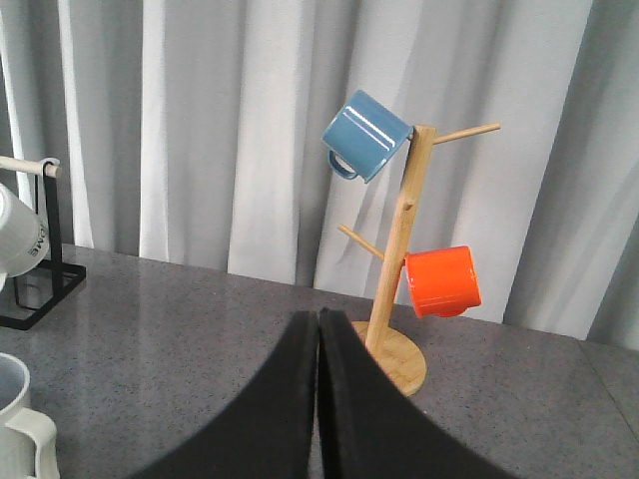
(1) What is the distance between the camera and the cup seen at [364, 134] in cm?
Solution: 47
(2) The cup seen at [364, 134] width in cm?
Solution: 7
